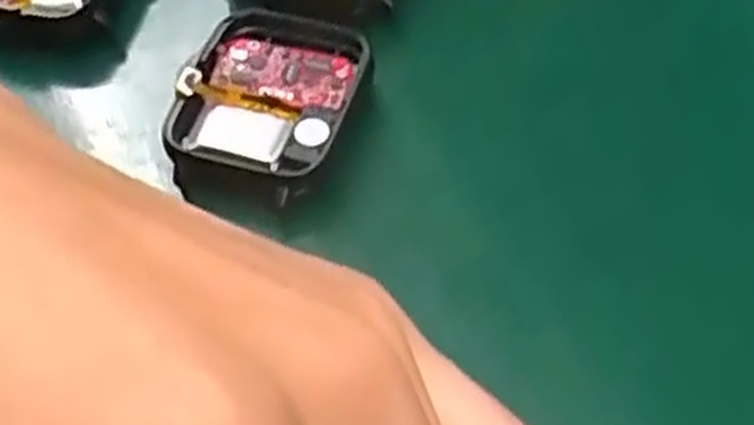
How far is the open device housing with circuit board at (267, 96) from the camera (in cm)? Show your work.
Opposite edges: (168, 110), (354, 110)
Actual span ≈ 4.0 cm
Span in the image = 354 − 168 = 186 px
Focal length ≈ 960 px
Distance = focal length × actual span / span in the image = 960 × 4.0 / 186 = 20.6 cm
